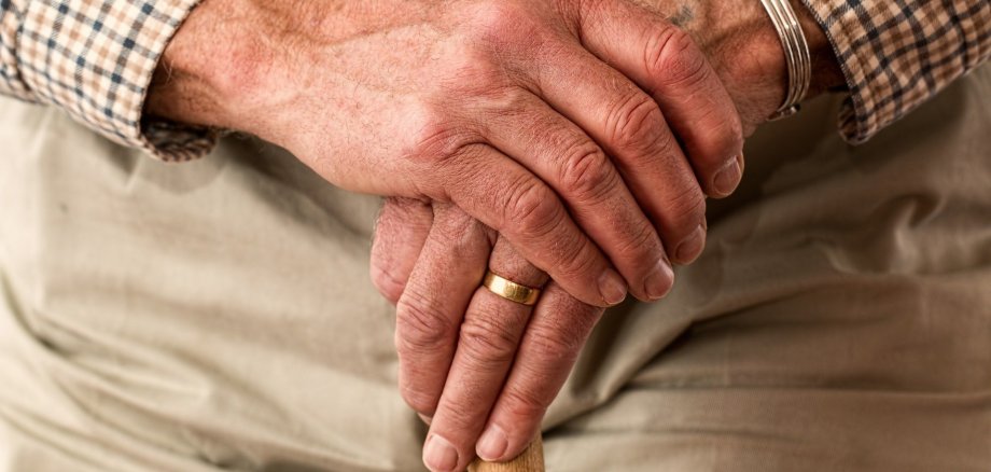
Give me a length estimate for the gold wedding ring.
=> 2 centimeters
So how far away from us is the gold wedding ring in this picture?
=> 57 centimeters
